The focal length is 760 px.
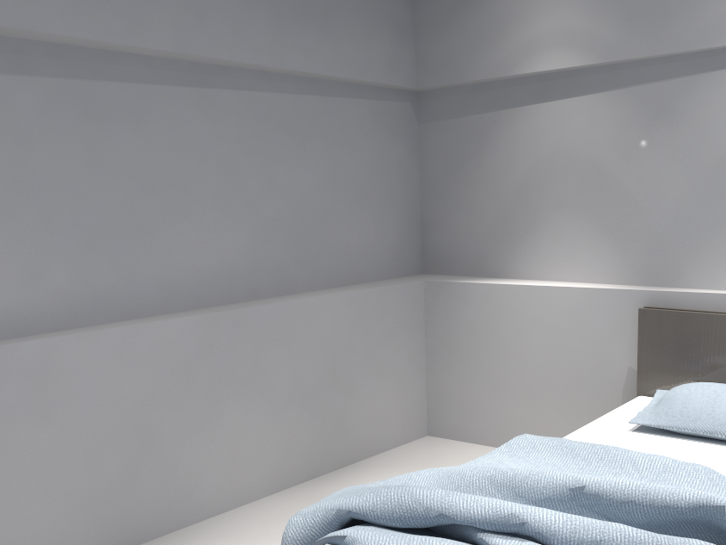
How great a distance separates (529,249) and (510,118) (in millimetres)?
725

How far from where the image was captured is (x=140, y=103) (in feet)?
10.5

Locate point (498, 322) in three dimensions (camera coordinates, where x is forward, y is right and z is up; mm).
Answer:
(4068, 725, -267)

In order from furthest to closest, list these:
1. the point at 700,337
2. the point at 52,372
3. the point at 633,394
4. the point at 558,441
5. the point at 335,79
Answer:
1. the point at 335,79
2. the point at 633,394
3. the point at 700,337
4. the point at 52,372
5. the point at 558,441

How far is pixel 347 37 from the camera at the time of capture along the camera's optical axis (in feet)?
13.0

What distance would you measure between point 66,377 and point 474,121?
2570 millimetres

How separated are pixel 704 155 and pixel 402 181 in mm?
1684

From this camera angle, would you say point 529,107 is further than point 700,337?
Yes

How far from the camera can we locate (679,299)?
11.5 ft

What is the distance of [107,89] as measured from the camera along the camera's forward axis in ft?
10.1

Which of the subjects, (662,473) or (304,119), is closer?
(662,473)

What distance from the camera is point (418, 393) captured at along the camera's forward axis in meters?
4.33

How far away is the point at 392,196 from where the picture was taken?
4432 mm

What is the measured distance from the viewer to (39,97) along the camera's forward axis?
9.48 ft

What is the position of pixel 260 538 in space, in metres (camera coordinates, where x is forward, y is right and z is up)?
(3.16, -0.42, -1.09)

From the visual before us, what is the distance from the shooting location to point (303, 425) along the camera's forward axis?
373 centimetres

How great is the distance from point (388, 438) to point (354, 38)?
2.15m

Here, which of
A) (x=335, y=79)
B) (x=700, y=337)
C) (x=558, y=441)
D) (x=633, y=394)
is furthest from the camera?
(x=335, y=79)

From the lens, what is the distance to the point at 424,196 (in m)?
4.60

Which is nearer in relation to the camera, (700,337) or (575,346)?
(700,337)

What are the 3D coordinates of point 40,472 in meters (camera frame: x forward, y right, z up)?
(2.85, -1.18, -0.73)

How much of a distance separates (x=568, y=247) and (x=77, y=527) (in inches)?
104

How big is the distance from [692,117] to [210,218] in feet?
7.47
